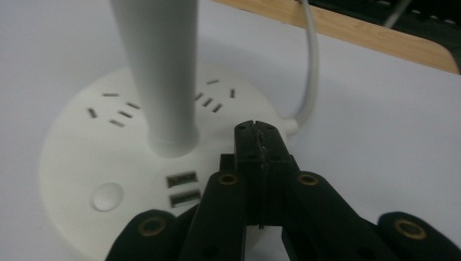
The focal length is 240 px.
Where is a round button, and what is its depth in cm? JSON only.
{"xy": [108, 196], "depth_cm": 9.6}
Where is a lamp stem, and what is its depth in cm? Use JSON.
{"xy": [163, 70], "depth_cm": 7.2}
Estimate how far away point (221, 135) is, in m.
0.12
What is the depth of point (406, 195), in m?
0.15
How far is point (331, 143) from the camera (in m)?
0.17
